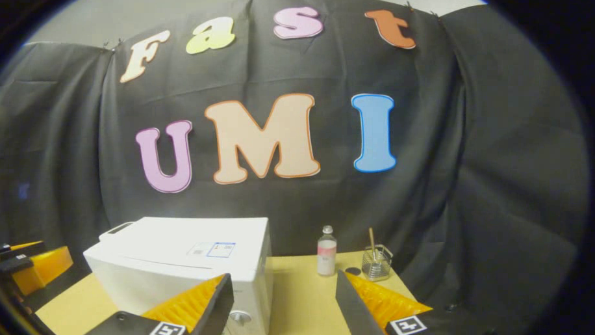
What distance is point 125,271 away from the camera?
0.254m

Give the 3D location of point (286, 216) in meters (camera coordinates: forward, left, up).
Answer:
(0.710, 0.036, -0.194)

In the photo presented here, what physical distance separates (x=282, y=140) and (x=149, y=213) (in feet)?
2.167

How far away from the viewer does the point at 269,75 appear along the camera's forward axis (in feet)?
2.146

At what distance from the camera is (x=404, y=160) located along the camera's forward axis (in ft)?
2.284

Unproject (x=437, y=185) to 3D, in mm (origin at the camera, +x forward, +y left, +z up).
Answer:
(704, -575, -64)

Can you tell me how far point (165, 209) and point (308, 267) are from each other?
62.0 centimetres

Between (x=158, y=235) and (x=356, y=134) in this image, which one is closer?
(x=158, y=235)

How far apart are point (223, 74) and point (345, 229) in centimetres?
78.5

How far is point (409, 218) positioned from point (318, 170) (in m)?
0.437

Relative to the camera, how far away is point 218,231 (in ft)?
1.465

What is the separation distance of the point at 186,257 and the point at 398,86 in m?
0.881

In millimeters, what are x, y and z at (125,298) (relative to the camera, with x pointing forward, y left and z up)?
(255, 401, -337)

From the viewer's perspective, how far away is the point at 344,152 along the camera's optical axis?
2.266ft

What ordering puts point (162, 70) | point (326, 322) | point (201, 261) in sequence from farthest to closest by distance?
point (162, 70)
point (326, 322)
point (201, 261)

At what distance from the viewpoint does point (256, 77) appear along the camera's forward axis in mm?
654

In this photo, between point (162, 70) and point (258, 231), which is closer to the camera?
point (258, 231)

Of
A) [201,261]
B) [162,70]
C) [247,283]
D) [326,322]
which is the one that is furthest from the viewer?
[162,70]

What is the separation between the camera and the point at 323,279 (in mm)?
576

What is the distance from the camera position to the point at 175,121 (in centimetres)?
65.5

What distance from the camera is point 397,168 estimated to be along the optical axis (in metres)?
0.702

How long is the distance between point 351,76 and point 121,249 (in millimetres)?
894

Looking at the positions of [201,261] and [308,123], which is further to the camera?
[308,123]
